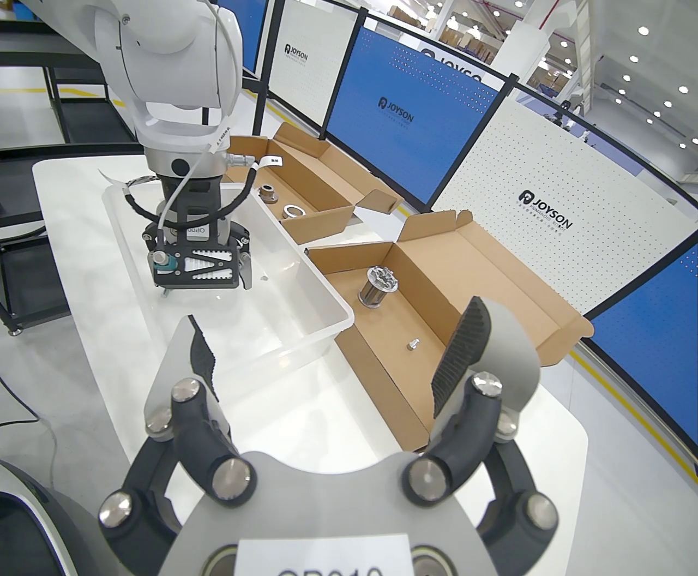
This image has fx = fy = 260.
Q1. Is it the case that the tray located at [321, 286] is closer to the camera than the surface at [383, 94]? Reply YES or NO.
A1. YES

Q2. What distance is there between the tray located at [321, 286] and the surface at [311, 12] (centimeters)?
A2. 342.3 centimetres

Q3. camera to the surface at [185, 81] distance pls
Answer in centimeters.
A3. 19.7 centimetres

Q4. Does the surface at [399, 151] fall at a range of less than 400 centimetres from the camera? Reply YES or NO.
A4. YES

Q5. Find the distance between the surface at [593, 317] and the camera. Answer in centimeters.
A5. 162.7 centimetres

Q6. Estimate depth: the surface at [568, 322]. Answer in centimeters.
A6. 49.3 centimetres

